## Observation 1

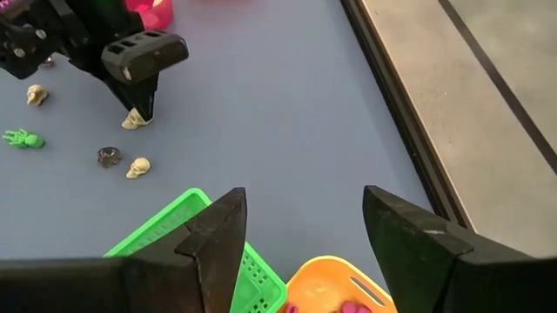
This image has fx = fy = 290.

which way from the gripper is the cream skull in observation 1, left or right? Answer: left
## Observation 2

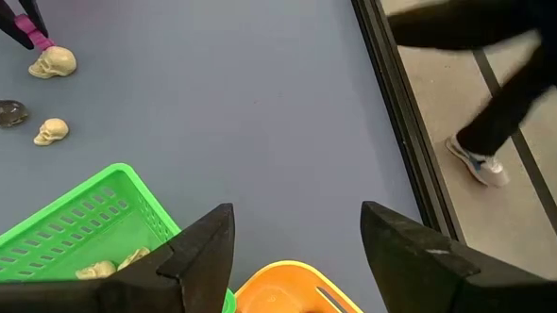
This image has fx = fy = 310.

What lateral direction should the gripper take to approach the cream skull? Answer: left
